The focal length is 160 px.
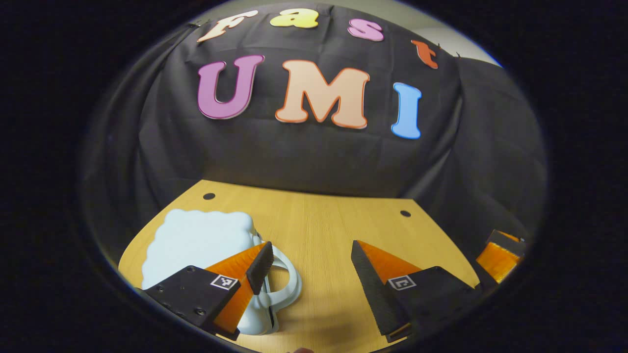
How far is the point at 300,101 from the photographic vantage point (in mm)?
487

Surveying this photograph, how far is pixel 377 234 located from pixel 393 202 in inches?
11.96

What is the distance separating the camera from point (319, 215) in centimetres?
53.5

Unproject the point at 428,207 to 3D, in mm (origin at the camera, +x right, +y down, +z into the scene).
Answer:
(655, 183, 716)

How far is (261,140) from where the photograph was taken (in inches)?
21.71

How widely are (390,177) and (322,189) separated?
0.32m

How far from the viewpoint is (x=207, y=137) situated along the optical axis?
1.736ft

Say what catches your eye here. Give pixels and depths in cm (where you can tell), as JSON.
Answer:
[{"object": "wooden table", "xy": [324, 220], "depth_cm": 51.1}, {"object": "pale blue suitcase", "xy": [196, 245]}]

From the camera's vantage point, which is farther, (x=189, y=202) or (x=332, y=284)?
(x=189, y=202)

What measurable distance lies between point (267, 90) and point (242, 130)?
0.634ft

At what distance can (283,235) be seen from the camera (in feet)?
1.37

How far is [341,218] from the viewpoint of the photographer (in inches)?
20.97

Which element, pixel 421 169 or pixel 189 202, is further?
pixel 421 169

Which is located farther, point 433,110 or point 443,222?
point 443,222

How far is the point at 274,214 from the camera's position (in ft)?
1.67

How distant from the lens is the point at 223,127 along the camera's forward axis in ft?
1.68

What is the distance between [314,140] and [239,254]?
518 millimetres

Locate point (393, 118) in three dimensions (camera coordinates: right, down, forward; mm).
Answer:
(324, -283, 535)
